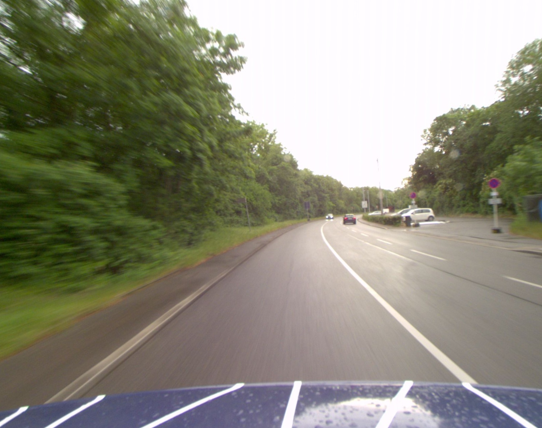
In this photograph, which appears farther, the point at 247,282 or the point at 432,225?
the point at 432,225

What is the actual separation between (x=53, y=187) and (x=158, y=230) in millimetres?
3742

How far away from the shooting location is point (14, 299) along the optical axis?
7.10 m

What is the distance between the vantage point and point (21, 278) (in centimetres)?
738

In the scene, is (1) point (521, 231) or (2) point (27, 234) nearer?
(2) point (27, 234)

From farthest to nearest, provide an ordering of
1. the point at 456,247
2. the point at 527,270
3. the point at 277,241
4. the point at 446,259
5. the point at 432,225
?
the point at 432,225 > the point at 277,241 > the point at 456,247 > the point at 446,259 > the point at 527,270

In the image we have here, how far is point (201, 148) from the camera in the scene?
437 inches

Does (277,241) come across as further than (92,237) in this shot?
Yes

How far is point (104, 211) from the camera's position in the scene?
8.75m

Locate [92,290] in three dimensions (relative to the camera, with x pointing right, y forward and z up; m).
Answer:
(-3.99, 7.82, -1.73)

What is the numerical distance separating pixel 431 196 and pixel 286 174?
30560 mm

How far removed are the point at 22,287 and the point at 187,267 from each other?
384 cm

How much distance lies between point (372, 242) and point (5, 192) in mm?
15448

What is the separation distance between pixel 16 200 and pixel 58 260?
1.50 meters

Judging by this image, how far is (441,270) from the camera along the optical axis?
8.91 metres

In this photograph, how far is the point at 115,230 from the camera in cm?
854

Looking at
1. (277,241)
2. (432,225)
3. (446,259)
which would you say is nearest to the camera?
(446,259)

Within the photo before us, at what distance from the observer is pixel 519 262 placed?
9.64 m

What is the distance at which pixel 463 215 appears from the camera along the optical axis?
147 ft

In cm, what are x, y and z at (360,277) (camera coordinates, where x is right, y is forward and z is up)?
(241, 853, -168)

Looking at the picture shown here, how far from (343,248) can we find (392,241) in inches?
168

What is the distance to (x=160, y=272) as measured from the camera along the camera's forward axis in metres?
9.29

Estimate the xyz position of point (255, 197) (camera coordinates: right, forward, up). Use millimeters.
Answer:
(-1510, 36783, 1840)
